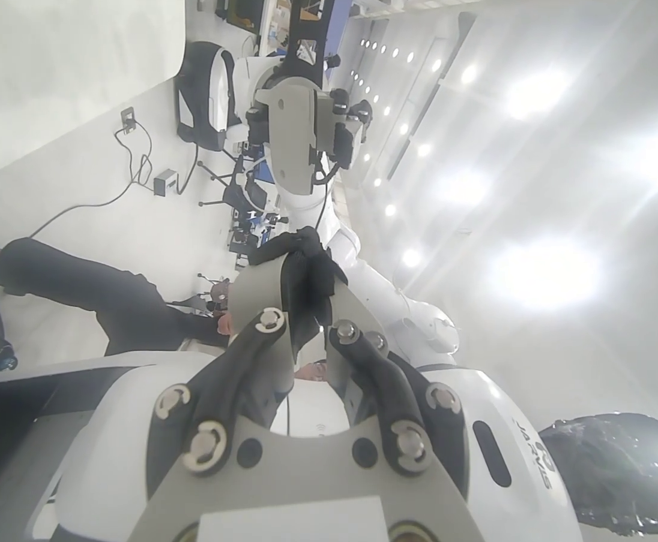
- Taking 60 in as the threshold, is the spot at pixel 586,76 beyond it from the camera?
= Yep.
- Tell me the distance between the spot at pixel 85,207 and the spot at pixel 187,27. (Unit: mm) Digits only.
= 1425
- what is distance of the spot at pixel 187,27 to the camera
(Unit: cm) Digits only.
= 166.9
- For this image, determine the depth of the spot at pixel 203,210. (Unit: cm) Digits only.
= 298.5
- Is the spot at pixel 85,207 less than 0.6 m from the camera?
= Nope.
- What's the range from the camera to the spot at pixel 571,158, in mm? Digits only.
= 3795
